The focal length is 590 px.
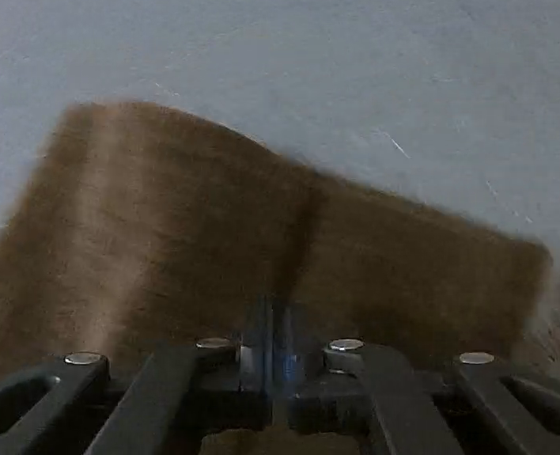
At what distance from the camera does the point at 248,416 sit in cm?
9.6

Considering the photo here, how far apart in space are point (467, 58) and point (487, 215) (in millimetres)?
80

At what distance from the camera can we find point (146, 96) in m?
0.324

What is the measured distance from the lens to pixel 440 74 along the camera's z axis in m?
0.260

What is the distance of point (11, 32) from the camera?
41.4cm

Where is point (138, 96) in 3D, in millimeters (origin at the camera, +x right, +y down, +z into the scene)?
(-81, -74, 326)

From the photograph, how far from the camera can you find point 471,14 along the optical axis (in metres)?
0.268

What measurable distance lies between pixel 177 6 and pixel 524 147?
23.0cm

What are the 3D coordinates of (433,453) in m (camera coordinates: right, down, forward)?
(0.018, 0.028, 0.067)

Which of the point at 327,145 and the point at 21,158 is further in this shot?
the point at 21,158

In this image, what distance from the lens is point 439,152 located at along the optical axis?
9.70 inches

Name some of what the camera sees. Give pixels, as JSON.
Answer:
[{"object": "pants", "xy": [202, 217]}]

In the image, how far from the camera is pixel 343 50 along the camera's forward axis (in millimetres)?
285

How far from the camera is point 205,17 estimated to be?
0.336 m

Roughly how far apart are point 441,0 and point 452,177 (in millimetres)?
101

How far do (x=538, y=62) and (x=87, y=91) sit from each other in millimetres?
258

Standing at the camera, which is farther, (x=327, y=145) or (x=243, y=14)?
(x=243, y=14)
